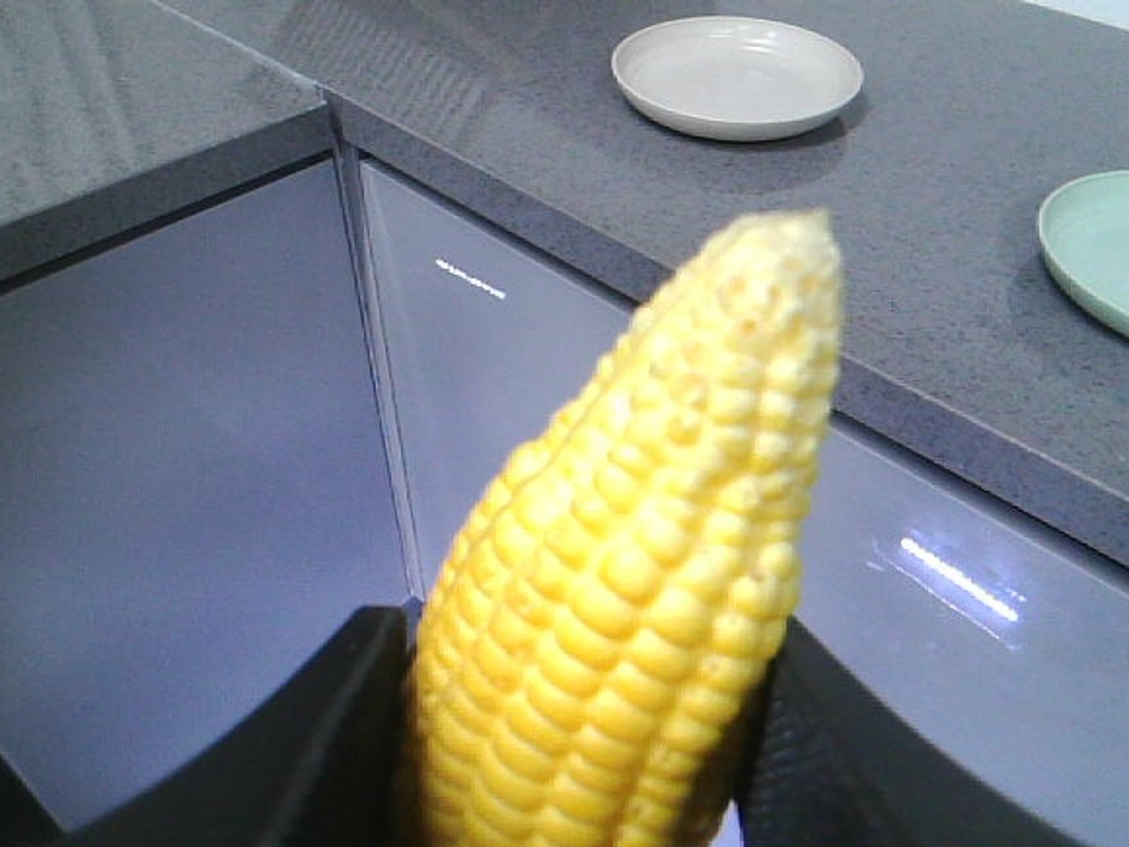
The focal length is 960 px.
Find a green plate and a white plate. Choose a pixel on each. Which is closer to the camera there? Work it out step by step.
Green plate: pixel (1118, 232), depth: about 64.9 cm
White plate: pixel (742, 78), depth: about 85.8 cm
Comparison: 64.9 < 85.8
Closer to the camera: green plate
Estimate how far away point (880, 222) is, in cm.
67.6
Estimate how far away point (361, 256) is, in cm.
93.5
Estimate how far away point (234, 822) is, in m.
0.07
